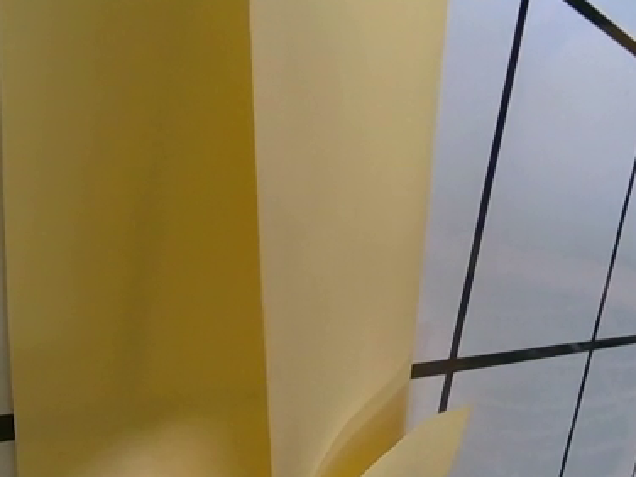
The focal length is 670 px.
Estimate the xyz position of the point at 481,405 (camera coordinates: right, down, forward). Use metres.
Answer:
(0.047, 0.049, 0.194)

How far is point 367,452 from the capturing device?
6.04 inches

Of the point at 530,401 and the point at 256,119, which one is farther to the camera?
the point at 530,401

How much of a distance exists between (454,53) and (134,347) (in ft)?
0.316

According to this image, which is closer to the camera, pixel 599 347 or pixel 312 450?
pixel 312 450

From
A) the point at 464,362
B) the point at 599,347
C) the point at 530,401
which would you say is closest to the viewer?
the point at 464,362

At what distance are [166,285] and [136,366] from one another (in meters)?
0.013

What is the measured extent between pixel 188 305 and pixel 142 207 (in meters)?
0.018

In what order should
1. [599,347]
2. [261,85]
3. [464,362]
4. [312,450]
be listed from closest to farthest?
[261,85] < [312,450] < [464,362] < [599,347]

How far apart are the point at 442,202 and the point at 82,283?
93 millimetres

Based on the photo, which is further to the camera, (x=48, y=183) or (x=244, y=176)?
(x=244, y=176)

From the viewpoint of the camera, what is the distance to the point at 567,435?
0.250m

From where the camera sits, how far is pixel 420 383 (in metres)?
0.166

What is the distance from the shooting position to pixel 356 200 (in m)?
0.134

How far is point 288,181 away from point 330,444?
0.059 meters

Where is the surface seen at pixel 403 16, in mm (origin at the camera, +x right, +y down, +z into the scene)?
(16, -43, 135)

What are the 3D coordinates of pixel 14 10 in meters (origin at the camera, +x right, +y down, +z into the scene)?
(-0.037, -0.027, 0.082)

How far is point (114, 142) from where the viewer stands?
0.304 ft

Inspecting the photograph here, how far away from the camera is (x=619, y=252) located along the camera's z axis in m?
0.252

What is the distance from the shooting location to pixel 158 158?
9.8 cm

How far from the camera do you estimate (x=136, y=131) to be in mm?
95

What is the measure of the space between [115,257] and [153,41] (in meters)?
0.031

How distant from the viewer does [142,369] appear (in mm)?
102
